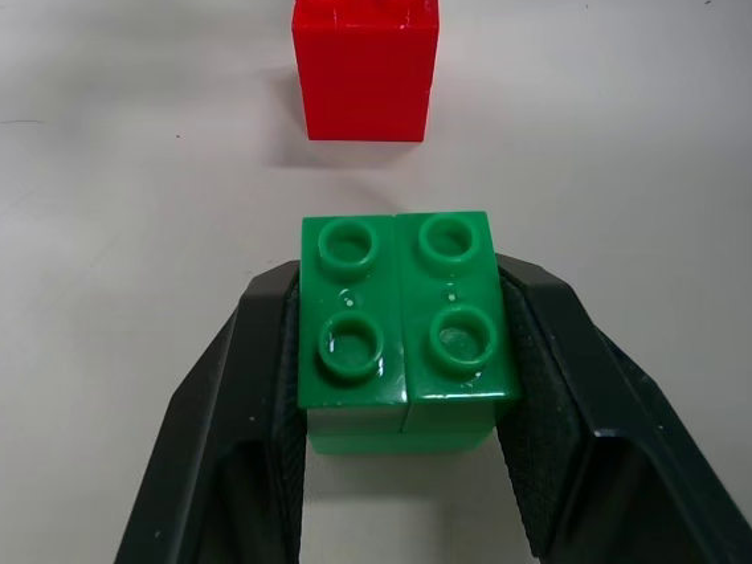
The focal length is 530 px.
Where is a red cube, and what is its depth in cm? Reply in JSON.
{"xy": [366, 7], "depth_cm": 11.2}
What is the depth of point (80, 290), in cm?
12.0
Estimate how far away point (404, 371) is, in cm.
7.4
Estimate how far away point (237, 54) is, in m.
0.155
